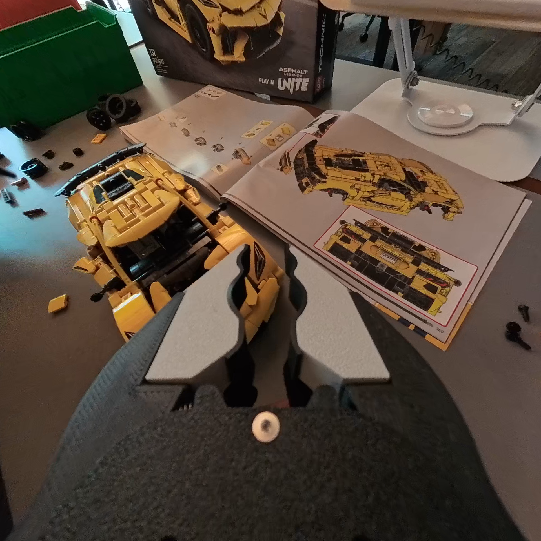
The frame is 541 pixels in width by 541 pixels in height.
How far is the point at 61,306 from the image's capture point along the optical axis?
0.751ft

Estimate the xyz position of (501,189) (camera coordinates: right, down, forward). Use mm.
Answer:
(239, -84, 235)

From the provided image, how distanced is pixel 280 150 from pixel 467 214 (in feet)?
0.704

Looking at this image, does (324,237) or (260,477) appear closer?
(260,477)

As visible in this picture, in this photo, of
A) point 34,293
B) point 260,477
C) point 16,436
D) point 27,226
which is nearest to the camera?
point 260,477

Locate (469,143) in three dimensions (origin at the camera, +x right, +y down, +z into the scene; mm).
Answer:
(238, -151, 271)

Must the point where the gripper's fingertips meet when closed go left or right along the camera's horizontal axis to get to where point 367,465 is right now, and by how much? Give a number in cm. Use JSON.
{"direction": "right", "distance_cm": 2.0}

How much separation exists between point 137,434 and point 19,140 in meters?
0.660

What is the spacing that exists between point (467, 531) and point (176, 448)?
2.07 inches

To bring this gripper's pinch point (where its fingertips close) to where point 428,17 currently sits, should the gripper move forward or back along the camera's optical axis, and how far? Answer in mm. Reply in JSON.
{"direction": "forward", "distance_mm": 38}

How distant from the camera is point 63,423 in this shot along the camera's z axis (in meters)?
0.179

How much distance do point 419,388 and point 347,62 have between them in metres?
0.561

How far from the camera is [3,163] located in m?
0.400

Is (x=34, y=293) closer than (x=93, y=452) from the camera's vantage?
No

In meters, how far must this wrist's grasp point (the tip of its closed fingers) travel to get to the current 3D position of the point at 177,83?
0.528

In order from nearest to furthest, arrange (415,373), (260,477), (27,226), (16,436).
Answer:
(260,477) → (415,373) → (16,436) → (27,226)

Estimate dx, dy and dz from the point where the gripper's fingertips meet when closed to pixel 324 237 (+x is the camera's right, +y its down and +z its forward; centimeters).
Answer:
(5.6, -1.8, 7.8)

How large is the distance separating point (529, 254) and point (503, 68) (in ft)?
7.672

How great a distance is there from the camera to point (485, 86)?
1.465m

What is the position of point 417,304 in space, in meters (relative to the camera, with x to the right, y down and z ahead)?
(0.123, 0.028, 0.190)

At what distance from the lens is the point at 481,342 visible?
17.0 cm

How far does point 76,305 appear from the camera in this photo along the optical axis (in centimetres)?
23.3

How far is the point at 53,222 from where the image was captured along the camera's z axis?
30.3 cm

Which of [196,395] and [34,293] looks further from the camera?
[34,293]

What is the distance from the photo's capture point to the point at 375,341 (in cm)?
7.3

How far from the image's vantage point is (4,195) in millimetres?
340

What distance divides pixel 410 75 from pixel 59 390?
0.538m
